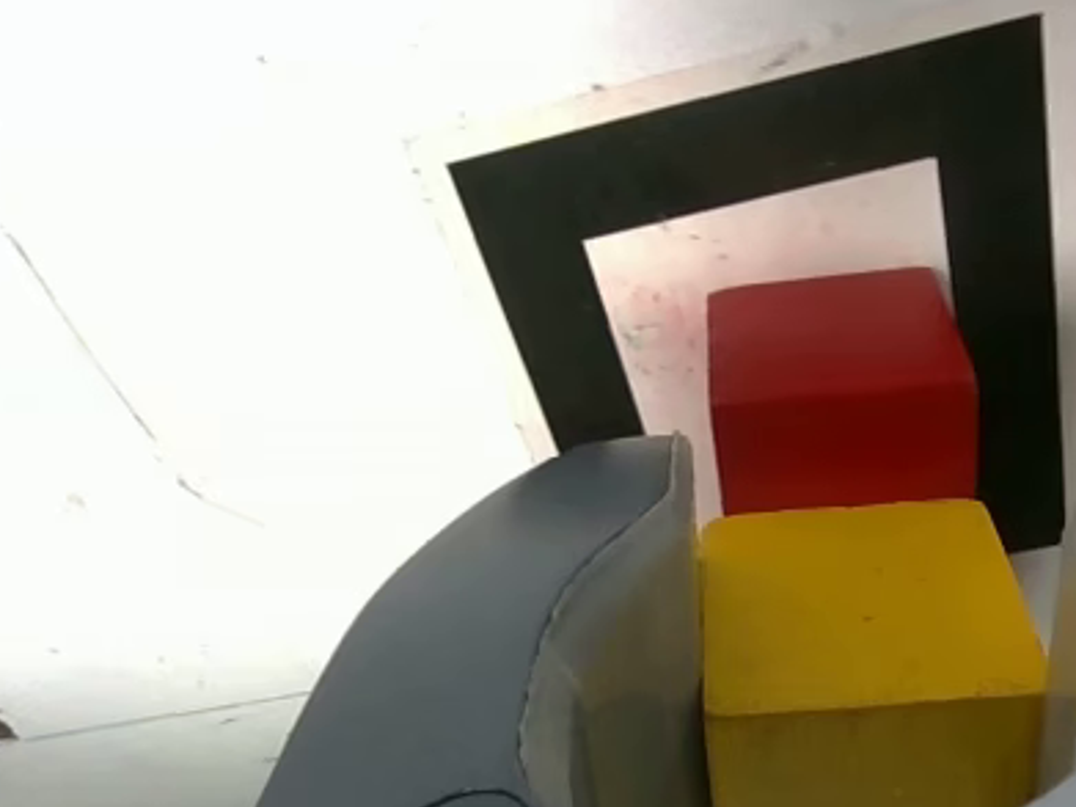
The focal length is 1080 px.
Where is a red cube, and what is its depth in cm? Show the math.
Location: (843, 378)
Opposite edges: (710, 399), (976, 380)
Apparent span = sqrt((976 - 710)**2 + (399 - 380)**2) = 267 px
True span ~ 4.0 cm
Distance = focal length * true span / apparent span = 1080 * 4.0 / 267 = 16.2 cm
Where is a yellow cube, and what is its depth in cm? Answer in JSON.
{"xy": [873, 648], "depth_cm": 12.6}
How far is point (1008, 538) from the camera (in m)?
0.228
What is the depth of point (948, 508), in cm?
14.6
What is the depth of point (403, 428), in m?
0.212
